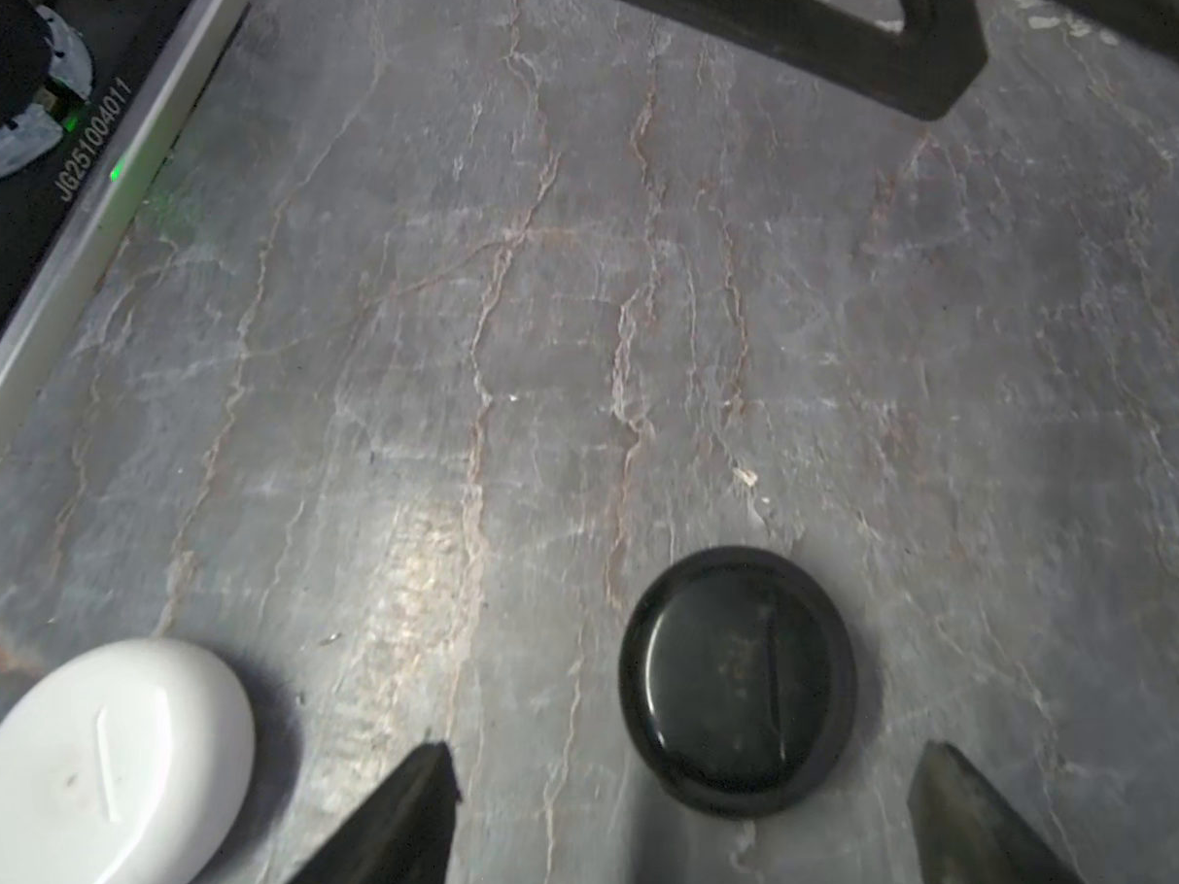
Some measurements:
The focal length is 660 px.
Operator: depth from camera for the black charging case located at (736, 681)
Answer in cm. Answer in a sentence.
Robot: In this image, the depth of the black charging case located at (736, 681) is roughly 13 centimetres.
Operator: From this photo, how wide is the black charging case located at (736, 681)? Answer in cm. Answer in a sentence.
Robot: Side to side, the width of the black charging case located at (736, 681) is about 5 centimetres.
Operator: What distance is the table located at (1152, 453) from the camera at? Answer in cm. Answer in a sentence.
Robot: Measured from the camera, the table located at (1152, 453) is 16 centimetres away.
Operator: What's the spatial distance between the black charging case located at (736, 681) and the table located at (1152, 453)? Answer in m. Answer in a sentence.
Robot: A straight line from the black charging case located at (736, 681) to the table located at (1152, 453) would be 0.12 metres long.
